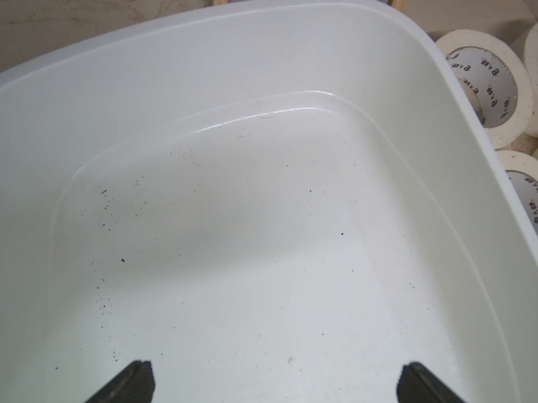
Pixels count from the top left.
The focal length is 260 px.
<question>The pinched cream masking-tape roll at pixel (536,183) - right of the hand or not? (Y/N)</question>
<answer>Y.</answer>
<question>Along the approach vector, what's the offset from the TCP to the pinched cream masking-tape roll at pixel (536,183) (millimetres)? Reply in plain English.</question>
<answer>173 mm in the pointing direction.</answer>
